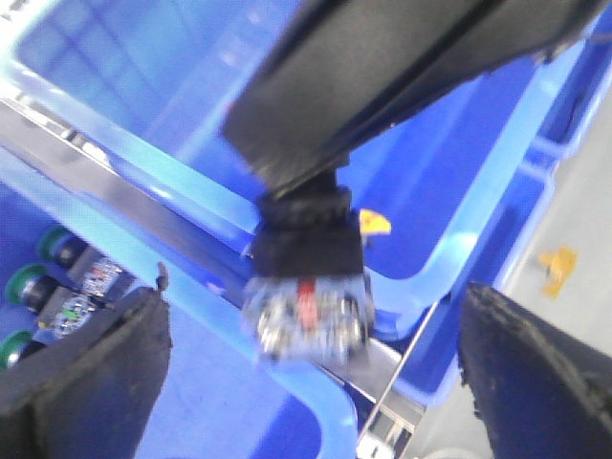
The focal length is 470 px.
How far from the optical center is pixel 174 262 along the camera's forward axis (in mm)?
268

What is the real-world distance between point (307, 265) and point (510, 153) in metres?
0.144

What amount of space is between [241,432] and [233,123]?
0.927 feet

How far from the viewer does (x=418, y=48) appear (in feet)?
0.370

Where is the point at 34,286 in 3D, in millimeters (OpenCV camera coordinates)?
(-220, 62, 384)

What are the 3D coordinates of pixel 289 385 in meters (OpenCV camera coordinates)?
(-0.009, 0.087, 0.235)

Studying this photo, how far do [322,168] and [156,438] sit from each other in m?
0.306

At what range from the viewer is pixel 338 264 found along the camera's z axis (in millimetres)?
157

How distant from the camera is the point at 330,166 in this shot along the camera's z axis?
0.509 ft

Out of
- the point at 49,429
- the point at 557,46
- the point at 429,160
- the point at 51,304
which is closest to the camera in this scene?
the point at 49,429

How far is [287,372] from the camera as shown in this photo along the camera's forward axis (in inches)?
9.34

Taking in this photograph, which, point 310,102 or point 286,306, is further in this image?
point 286,306

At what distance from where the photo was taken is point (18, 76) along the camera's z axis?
1.007 ft

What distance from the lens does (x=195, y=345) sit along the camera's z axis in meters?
0.379

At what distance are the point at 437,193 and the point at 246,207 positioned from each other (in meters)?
0.209

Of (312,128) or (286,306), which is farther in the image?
(286,306)

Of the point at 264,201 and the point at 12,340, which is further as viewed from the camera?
the point at 12,340

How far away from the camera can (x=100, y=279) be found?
38.6cm

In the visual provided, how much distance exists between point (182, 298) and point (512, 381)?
0.656ft

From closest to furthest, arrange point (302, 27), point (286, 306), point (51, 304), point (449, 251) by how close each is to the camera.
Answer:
1. point (302, 27)
2. point (286, 306)
3. point (449, 251)
4. point (51, 304)

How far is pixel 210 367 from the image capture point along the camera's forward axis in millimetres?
372

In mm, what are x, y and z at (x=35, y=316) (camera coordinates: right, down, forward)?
(-218, 86, 384)

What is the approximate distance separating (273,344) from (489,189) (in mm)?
141
